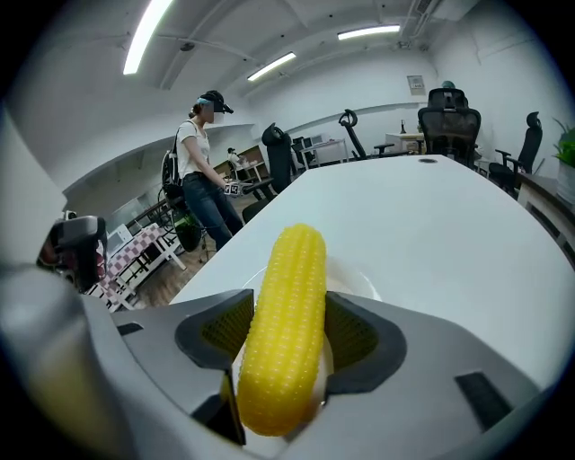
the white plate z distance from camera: 121 mm
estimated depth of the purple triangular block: purple triangular block not visible
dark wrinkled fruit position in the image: not visible
